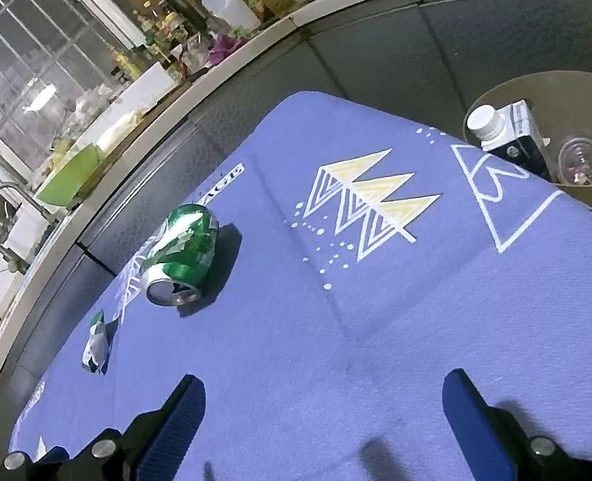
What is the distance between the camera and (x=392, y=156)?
274 mm

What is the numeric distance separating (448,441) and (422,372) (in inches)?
1.51

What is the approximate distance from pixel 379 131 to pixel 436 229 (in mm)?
147

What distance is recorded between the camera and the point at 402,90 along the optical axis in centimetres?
71.8

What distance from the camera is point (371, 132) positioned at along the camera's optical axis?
318 mm

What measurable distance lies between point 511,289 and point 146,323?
355mm

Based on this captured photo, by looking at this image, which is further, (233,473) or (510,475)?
(233,473)

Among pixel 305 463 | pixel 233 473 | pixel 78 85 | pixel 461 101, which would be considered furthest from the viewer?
pixel 78 85

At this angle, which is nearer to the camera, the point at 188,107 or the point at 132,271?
the point at 132,271

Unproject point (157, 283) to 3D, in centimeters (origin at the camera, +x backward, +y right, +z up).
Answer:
(-28.3, -12.2, -3.4)

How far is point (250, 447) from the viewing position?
0.603 ft

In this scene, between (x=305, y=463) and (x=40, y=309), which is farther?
(x=40, y=309)

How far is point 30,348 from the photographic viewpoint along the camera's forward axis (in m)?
0.642

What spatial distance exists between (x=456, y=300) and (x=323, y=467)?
4.49 inches

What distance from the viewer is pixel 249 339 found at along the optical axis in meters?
0.242

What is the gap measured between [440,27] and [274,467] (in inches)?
26.49

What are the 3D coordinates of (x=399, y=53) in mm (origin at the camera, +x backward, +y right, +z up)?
(-630, 206, 403)

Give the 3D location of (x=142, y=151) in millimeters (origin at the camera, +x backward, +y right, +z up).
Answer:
(-689, -336, 203)

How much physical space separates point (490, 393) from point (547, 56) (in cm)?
52.6

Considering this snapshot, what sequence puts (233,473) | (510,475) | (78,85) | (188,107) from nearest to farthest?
1. (510,475)
2. (233,473)
3. (188,107)
4. (78,85)

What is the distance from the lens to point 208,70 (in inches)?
32.29

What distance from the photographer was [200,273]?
0.296 meters

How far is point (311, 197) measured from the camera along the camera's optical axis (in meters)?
0.308
